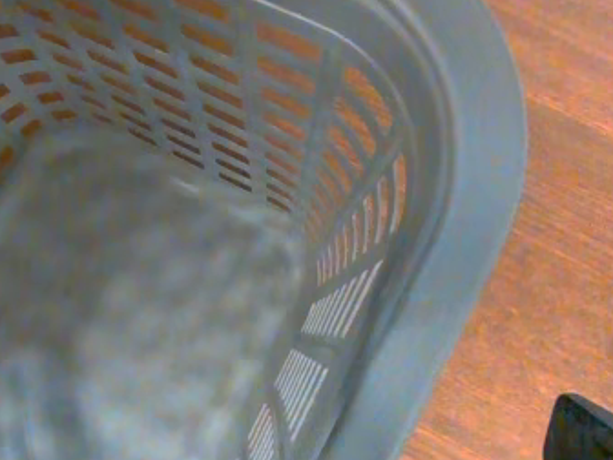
How far away does the spot at (x=540, y=181) sit from the point where this was shot in cm? Return JSON.
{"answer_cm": 44.3}
How far away does the spot at (x=460, y=77) sit from the point where this was shot in cm? Return JSON.
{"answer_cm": 15.0}
How far away does the spot at (x=581, y=294) sit from the point where this was shot in cm? Return JSON.
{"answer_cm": 42.6}
How far away does the spot at (x=99, y=254) sit from the point where this was shot in cm? Return JSON.
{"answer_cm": 39.6}
